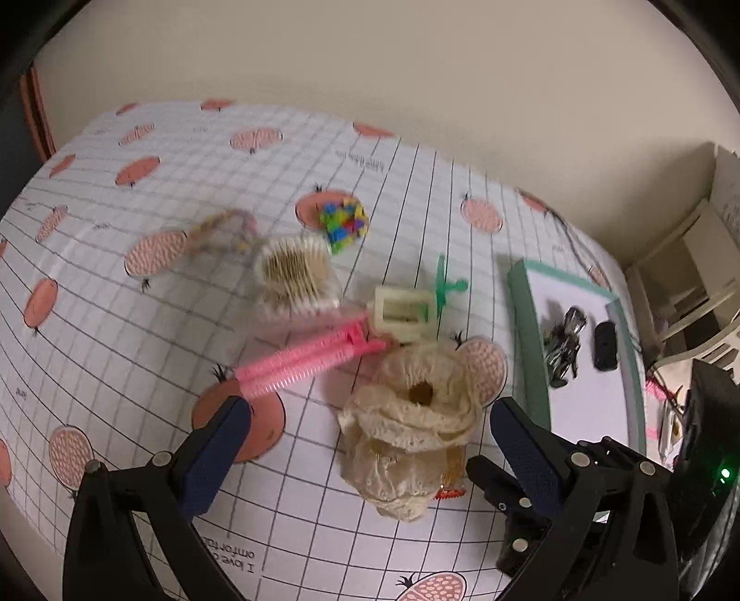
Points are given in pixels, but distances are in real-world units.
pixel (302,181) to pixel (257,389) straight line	23.4 cm
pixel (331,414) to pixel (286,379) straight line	4.2 cm
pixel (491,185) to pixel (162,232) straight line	45.0 cm
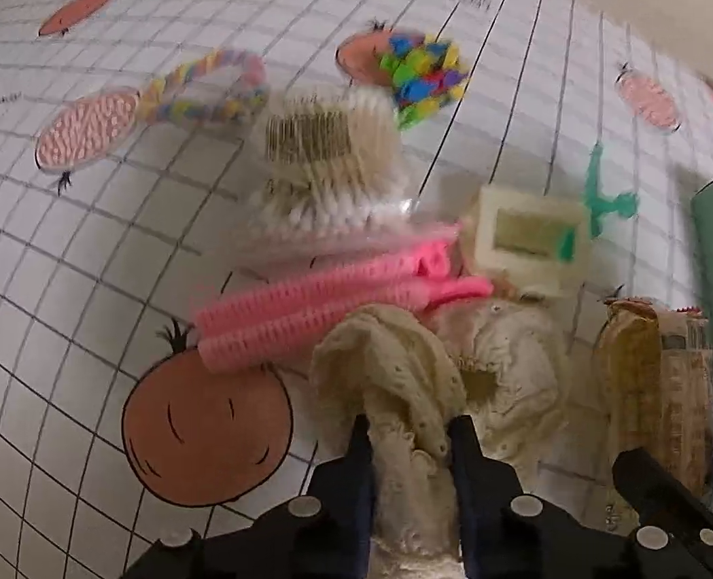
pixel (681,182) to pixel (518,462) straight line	22.8 cm
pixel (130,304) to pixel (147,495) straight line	7.8 cm
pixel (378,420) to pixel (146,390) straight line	10.1 cm
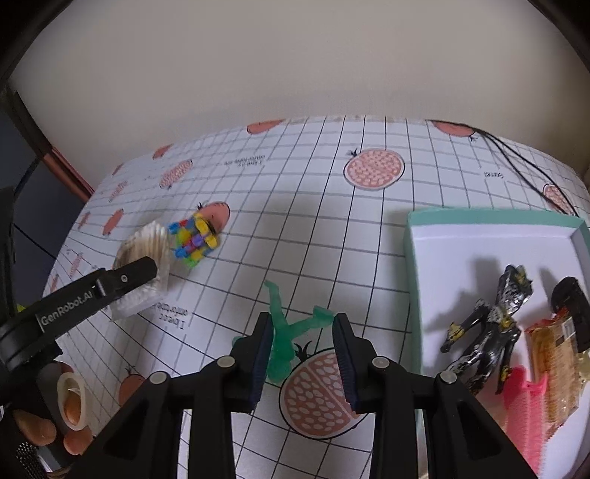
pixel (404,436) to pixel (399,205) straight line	18.9 cm
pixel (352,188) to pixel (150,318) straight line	25.2 cm
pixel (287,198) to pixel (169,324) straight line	17.7 cm
